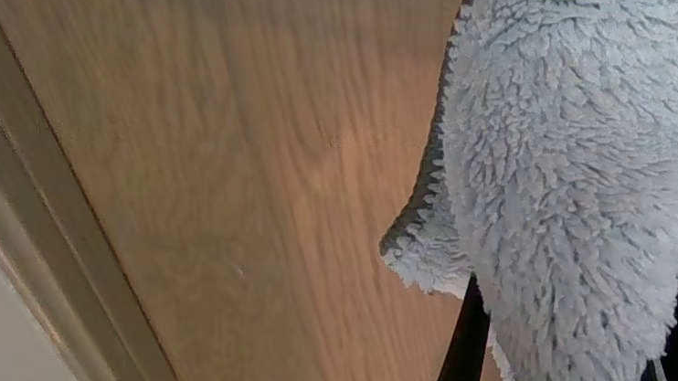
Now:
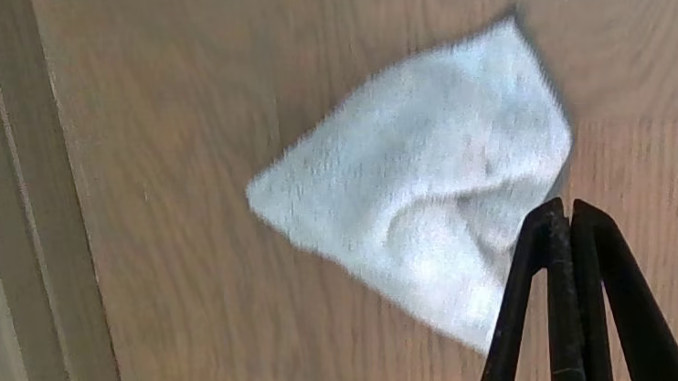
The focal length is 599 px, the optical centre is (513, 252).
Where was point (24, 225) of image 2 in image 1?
out of view
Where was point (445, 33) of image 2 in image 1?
out of view
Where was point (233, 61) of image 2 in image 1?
out of view
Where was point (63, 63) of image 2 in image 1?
out of view
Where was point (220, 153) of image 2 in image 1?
out of view
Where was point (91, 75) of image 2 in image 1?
out of view
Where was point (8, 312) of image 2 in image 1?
out of view
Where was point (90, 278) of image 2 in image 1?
out of view
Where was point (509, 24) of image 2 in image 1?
out of view
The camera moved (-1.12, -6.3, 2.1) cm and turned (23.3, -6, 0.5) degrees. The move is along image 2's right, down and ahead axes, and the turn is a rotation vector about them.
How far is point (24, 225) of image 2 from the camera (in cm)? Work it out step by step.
Match in image 1: out of view, so can't triangulate
Depth ≈ 28.9 cm
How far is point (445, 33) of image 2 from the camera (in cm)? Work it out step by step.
Match in image 1: out of view, so can't triangulate
Depth ≈ 29.1 cm
